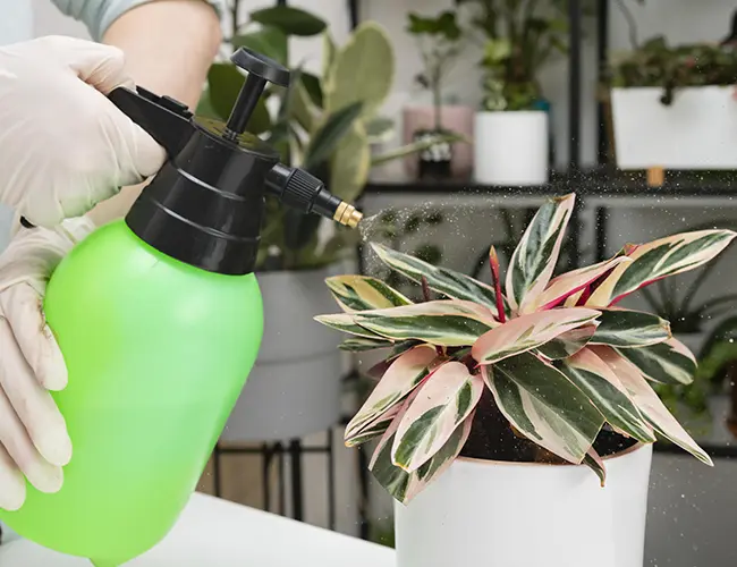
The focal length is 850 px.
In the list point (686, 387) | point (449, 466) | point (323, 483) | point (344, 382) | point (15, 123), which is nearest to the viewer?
point (449, 466)

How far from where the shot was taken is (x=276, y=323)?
109cm

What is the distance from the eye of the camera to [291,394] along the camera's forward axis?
1.10 metres

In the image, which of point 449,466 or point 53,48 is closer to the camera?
point 449,466

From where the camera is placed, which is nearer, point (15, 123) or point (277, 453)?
point (15, 123)

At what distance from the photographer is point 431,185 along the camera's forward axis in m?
1.43

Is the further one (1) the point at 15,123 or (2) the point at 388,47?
(2) the point at 388,47

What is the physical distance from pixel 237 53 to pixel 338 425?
0.88 m

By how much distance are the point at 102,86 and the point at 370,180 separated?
43.2 inches

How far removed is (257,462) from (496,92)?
768 millimetres

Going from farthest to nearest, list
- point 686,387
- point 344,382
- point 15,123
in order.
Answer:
point 344,382 → point 686,387 → point 15,123

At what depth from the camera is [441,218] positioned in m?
0.56

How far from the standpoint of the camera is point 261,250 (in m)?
1.16

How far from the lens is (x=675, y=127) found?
1.13 m

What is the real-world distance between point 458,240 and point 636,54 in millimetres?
895

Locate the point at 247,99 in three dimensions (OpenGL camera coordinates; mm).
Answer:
(-52, 79, -368)

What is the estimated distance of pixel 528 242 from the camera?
0.38 m

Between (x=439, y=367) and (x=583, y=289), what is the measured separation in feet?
0.24

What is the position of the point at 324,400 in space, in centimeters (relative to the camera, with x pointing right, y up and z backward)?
(-6, -16, -113)

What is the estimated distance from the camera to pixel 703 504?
0.55 meters

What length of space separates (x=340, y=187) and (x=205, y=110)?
0.70 ft

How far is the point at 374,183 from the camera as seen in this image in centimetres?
148

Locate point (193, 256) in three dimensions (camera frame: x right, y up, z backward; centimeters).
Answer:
(-7, 1, -36)
